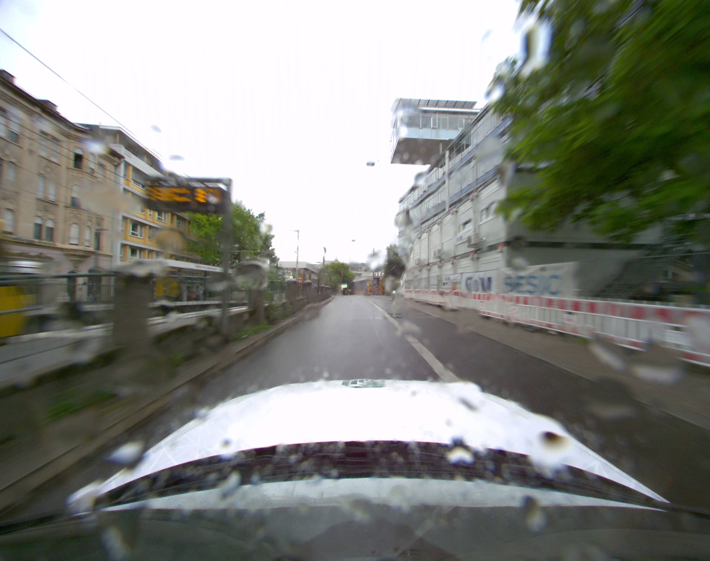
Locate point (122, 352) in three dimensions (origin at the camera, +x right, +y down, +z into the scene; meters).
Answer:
(-3.07, 0.94, 3.42)

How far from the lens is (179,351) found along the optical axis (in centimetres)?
455

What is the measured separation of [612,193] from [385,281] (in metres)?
52.3

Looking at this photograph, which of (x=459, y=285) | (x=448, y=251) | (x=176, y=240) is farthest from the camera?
(x=176, y=240)

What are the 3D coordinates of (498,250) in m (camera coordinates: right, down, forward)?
(5.48, -1.10, 10.52)

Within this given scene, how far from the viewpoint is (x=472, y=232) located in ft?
38.5

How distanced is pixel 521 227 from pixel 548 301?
359 cm

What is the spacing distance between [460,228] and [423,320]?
692cm

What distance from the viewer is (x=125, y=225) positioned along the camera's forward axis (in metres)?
32.8

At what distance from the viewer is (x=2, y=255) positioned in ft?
22.2

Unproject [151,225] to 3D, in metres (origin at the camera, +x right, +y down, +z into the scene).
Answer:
(-29.25, -7.36, 37.29)

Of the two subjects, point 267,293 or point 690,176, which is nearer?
point 690,176

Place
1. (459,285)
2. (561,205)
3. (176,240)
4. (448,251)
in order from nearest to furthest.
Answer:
1. (561,205)
2. (459,285)
3. (448,251)
4. (176,240)

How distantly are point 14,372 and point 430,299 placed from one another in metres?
18.3

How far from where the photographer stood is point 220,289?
236 inches

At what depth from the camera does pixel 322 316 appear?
1233cm

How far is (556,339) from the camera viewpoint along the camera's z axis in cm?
677

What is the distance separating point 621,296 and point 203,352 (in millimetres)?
12388

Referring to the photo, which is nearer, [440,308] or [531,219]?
[531,219]

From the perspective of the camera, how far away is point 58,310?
9.15 ft

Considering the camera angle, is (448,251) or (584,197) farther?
(448,251)

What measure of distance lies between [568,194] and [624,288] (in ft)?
20.0

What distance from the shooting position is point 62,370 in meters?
2.79
